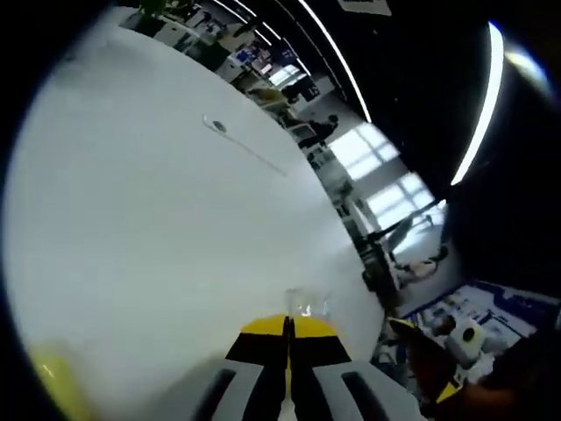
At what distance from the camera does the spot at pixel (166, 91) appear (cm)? Around 23.4 centimeters.
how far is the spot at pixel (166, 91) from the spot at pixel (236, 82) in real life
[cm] Around 345.3 centimeters.
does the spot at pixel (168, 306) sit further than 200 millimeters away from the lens No.
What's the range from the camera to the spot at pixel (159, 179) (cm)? Around 16.6 centimeters.
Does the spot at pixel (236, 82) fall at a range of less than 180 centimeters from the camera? No.
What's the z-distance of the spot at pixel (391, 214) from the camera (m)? Around 3.914 meters.
